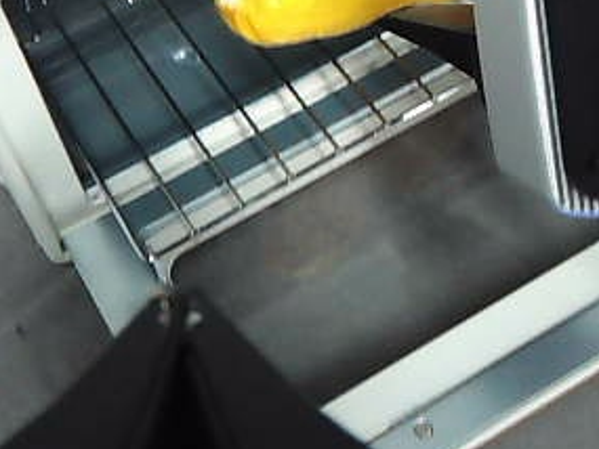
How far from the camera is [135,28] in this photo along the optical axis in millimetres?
470

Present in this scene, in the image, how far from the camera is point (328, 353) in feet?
1.429

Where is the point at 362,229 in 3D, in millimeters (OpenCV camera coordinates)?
(30, 2, 463)

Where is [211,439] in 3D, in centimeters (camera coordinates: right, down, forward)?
(-0.9, 2.1, 9.7)

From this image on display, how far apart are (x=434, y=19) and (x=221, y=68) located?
0.440ft

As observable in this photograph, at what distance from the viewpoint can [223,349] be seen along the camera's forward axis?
4.37 inches

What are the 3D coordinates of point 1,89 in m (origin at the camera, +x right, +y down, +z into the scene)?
(-0.102, -0.046, 0.317)

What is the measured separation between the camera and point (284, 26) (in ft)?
1.026

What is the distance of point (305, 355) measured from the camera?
436 millimetres

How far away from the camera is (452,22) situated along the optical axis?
321mm

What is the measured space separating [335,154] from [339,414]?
0.426ft

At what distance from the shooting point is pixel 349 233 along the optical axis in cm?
46.3

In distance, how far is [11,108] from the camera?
1.078 feet

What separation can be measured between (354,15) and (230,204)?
149 millimetres

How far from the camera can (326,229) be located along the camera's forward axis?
0.464 meters

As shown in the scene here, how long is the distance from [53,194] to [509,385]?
191mm

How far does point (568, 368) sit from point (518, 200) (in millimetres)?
112
